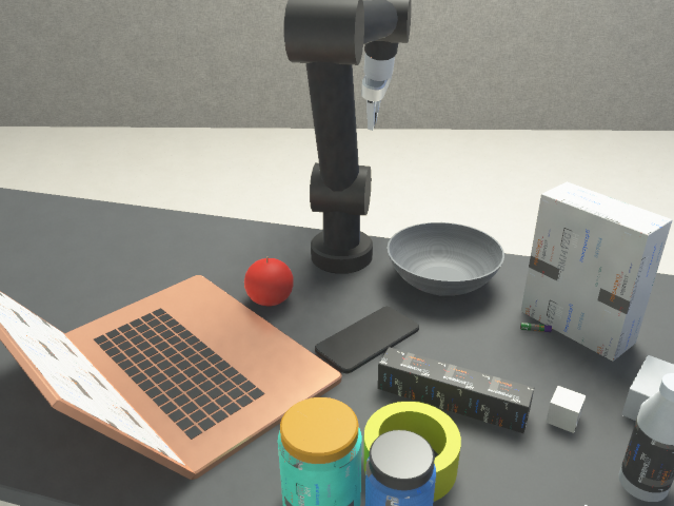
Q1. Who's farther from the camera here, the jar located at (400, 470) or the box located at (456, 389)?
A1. The farther one is the box.

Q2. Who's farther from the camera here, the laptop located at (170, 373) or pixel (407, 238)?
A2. The farther one is pixel (407, 238).

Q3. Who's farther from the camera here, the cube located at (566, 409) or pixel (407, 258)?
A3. The farther one is pixel (407, 258).

